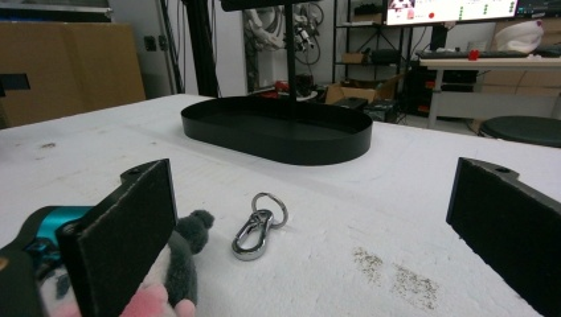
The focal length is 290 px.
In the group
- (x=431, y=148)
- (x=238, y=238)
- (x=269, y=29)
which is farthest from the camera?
(x=269, y=29)

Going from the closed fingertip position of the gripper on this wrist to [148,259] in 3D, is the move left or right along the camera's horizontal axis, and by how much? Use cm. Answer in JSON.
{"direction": "left", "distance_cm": 4.4}

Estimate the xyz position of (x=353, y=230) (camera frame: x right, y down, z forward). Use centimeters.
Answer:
(5.3, 5.2, 20.7)

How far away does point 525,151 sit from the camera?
1.056ft

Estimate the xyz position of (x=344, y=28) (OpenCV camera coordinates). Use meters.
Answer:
(0.731, -1.475, 3.254)

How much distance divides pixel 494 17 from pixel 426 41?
1524 millimetres

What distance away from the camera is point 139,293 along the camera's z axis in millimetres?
103

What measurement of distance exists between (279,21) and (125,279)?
3.28 metres

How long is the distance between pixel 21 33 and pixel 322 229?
197.0cm

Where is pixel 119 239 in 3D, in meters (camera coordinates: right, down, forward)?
(-0.036, 0.018, 0.064)

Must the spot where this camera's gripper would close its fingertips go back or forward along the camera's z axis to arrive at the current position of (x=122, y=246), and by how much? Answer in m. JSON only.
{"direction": "back", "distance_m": 0.047}

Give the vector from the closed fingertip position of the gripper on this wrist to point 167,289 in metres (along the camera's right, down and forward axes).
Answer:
(-0.054, 0.047, 0.003)

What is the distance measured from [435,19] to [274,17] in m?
1.83

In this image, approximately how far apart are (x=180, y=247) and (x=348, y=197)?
156 mm

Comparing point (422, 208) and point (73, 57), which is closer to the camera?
point (422, 208)

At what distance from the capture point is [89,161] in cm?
34.8

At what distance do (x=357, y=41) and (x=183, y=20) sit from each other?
218.1cm

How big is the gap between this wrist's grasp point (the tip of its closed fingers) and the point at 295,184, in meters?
0.16

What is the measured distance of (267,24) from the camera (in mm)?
2955

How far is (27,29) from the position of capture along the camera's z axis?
58.13 inches

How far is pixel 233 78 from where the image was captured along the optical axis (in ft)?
8.78

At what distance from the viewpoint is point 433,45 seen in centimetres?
158.6

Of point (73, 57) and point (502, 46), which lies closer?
point (502, 46)

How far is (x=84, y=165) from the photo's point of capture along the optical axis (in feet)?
1.11

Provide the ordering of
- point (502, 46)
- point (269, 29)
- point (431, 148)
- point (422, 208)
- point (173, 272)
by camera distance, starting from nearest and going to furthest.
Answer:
point (173, 272) < point (422, 208) < point (431, 148) < point (502, 46) < point (269, 29)

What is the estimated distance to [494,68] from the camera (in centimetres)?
121.0

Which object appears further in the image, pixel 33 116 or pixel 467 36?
pixel 467 36
